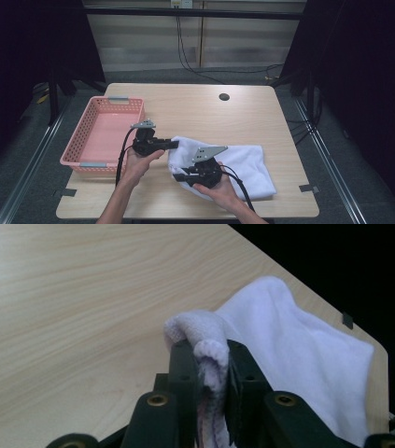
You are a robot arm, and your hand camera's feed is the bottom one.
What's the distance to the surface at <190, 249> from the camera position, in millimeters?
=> Approximately 391 millimeters.
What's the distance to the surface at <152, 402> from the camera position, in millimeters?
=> Approximately 69 millimeters.
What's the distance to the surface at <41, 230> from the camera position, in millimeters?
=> Approximately 269 millimeters.
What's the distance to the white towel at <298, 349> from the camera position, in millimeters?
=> Approximately 304 millimeters.
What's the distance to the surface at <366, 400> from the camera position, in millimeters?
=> Approximately 331 millimeters.
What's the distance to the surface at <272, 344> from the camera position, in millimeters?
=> Approximately 295 millimeters.
